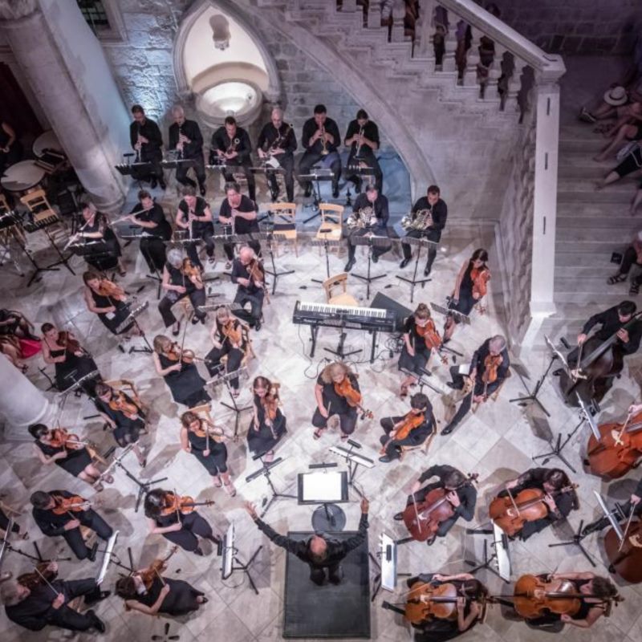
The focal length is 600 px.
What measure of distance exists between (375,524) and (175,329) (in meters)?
4.38

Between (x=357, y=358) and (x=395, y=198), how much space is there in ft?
12.2

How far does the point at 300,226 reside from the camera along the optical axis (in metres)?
10.9

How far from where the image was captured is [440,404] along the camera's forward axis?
28.2 ft

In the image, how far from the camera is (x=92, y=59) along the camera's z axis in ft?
32.9

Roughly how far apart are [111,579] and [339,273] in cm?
571

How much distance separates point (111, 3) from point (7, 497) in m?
7.80

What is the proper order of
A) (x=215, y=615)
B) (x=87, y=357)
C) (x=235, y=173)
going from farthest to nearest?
(x=235, y=173) → (x=87, y=357) → (x=215, y=615)

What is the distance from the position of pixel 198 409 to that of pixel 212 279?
3619 mm

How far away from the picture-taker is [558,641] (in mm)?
6656

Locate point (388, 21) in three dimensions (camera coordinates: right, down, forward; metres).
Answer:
(0.97, -4.33, 8.64)

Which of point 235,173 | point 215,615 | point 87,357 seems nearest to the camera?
point 215,615

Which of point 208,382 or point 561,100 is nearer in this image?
point 208,382

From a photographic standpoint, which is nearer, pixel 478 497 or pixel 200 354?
pixel 478 497

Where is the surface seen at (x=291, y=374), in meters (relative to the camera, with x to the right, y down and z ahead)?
(-0.44, 0.80, 8.97)

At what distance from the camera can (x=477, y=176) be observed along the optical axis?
33.0 feet

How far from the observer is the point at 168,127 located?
438 inches

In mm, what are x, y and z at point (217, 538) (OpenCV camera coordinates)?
(-1257, 2636, 7238)

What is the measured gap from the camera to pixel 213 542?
7.32 m

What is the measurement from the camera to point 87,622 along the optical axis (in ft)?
21.9

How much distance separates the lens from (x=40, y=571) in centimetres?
632

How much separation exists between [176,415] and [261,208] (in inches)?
175

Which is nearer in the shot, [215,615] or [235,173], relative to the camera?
[215,615]
